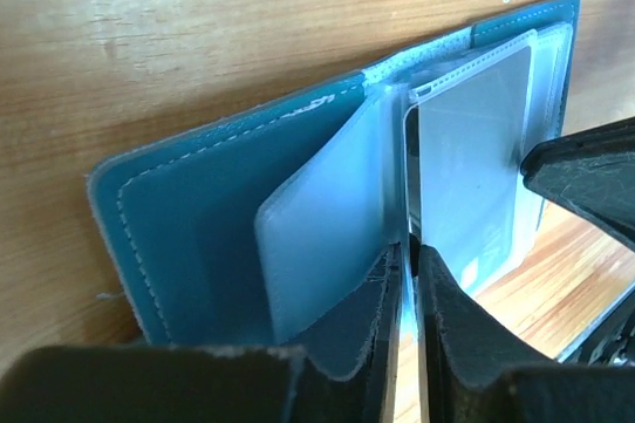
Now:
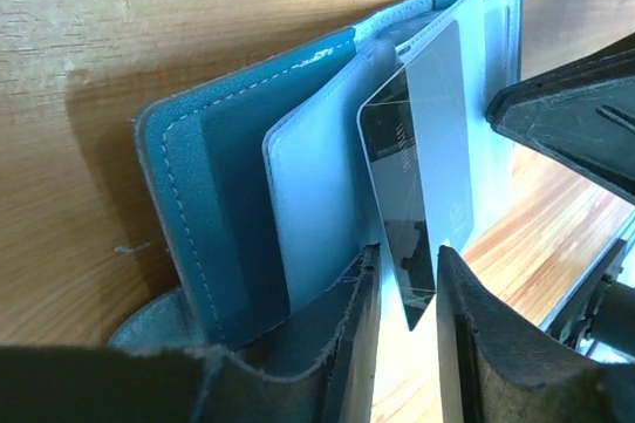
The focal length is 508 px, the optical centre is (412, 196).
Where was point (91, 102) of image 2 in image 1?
[70, 154]
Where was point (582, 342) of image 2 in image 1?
[615, 362]
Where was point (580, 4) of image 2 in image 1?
out of view
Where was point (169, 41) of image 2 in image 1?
[159, 87]
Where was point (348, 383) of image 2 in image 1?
on the gripper
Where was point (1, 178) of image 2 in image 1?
out of view
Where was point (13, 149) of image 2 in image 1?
out of view
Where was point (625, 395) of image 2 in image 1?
on the gripper
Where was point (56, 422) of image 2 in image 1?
on the gripper
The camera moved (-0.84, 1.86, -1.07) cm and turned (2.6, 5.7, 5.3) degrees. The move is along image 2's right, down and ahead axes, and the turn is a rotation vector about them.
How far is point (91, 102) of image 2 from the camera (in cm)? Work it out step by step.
In image 1: (70, 154)
Lens distortion: small
With the camera's turn undone = (70, 154) rotated by (-2.6, -5.7, -5.3) degrees = (-10, 211)
Disparity in y = 211 − 102 = 109 px
Pixels from centre = 211 − 196 = 15 px
Depth = (focal length × move down − pixels from centre × move ahead) ÷ disparity = (508 × 1.86 − 15 × (-1.07)) ÷ 109 = (944.88 − (-16.05)) ÷ 109 = 960.93 ÷ 109 = 8.8 cm
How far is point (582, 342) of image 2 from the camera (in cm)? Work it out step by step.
In image 1: (615, 362)
Lens distortion: small
With the camera's turn undone = (615, 362) rotated by (-2.6, -5.7, -5.3) degrees = (576, 365)
Disparity in y = 365 − 342 = 23 px
Pixels from centre = 365 − 196 = 169 px
Depth = (focal length × move down − pixels from centre × move ahead) ÷ disparity = (508 × 1.86 − 169 × (-1.07)) ÷ 23 = (944.88 − (-180.83)) ÷ 23 = 1125.71 ÷ 23 = 48.9 cm
